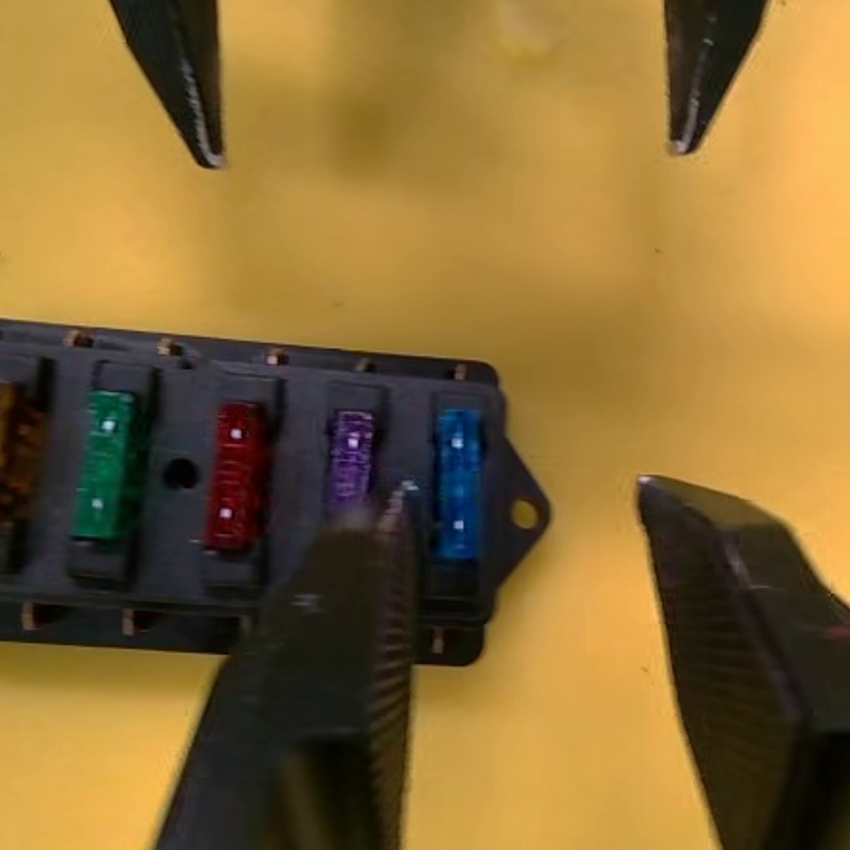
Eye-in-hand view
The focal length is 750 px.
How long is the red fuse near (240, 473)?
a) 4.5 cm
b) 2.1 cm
b
